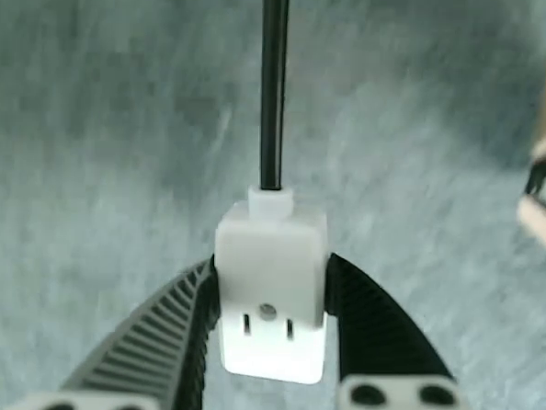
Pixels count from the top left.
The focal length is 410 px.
The white outlet socket located at (272, 292) and the spot at (67, 208): distance in cm?
Answer: My estimate is 12.3 centimetres.
Range to the white outlet socket located at (272, 292) in cm?
Answer: It's 11.4 centimetres away.
I need to know which is nearer the camera, the spot at (431, 282) or the spot at (525, 104).
Answer: The spot at (525, 104) sits closer.
how much deeper in the frame is the spot at (67, 208) than the spot at (39, 7)
Answer in cm.
Answer: Around 3.0 centimetres, I think.
Along the viewing direction, how far away is the spot at (420, 16) in cm?
Answer: Maybe 16.9 centimetres.
I'd like the distance from the camera to the spot at (167, 132). Answer in cm.
Answer: About 18.1 centimetres.
Report the point-to-point distance between the spot at (431, 282) and the spot at (39, 7). Answer in cm.
Answer: Somewhere around 21.7 centimetres.
What depth would a depth sensor at the camera report for the spot at (448, 94) in cm?
Answer: The depth is 18.0 centimetres.
